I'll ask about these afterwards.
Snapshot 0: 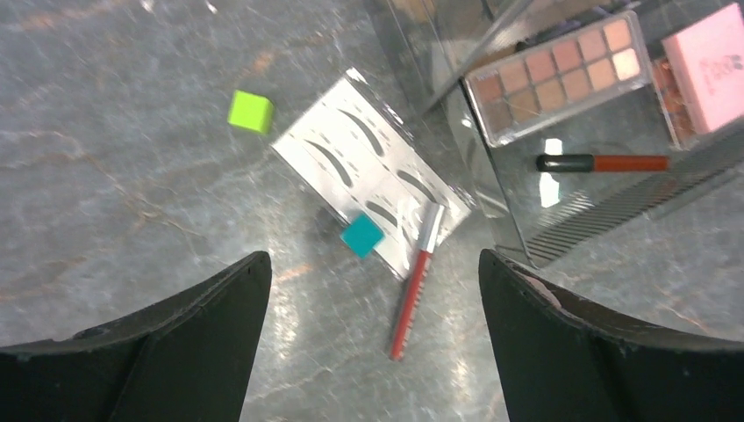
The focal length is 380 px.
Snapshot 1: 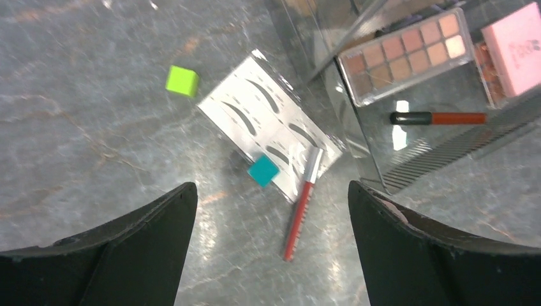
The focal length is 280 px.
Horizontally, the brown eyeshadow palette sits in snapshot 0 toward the right.
